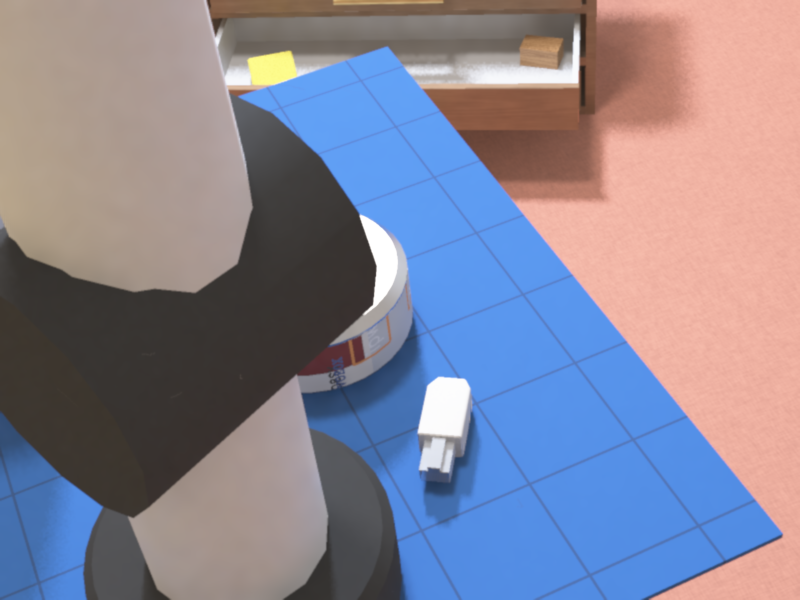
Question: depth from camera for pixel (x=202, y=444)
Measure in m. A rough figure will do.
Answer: 0.35 meters.

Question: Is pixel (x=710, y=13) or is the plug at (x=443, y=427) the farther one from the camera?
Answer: Pixel (x=710, y=13).

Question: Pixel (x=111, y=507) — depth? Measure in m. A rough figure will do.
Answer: 0.37 meters.

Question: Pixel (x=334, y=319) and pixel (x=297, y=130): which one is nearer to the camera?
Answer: Pixel (x=334, y=319).

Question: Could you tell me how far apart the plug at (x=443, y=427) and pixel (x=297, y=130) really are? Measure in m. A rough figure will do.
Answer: 0.22 meters.

